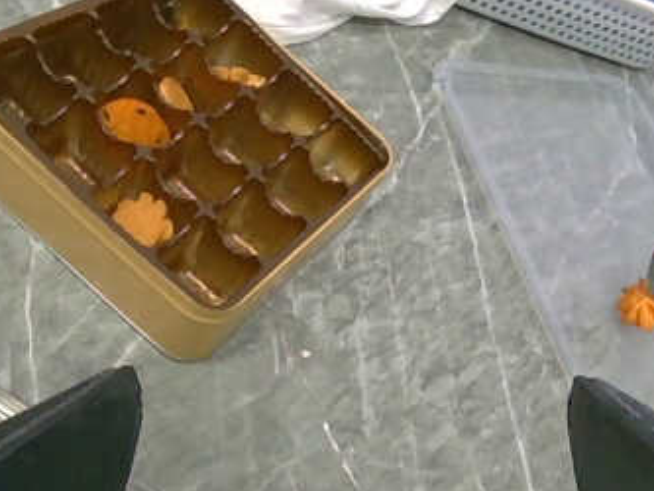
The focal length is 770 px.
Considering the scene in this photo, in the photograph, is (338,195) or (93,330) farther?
(338,195)

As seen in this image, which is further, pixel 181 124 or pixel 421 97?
pixel 421 97

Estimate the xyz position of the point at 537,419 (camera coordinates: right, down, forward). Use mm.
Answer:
(137, 114, 488)

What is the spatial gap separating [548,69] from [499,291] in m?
0.281

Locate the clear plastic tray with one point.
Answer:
(543, 158)

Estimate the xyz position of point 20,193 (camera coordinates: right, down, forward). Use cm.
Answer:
(-15.4, -2.6, 40.1)

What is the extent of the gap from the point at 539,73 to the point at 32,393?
52.5cm

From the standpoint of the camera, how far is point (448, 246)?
540mm

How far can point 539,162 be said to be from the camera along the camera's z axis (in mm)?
635

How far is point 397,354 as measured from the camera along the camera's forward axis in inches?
18.59

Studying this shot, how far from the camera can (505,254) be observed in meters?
0.559

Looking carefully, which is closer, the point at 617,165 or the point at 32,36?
the point at 32,36

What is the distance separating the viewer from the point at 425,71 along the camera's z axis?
63.6cm

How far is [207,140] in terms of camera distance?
437 mm

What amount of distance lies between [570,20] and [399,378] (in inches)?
16.49

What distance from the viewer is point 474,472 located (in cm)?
44.8

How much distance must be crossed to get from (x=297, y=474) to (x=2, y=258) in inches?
7.44

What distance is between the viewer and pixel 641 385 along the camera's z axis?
1.784 ft

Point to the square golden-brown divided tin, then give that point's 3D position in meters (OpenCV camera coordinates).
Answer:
(54, 207), at (-0.133, -0.018, 0.389)
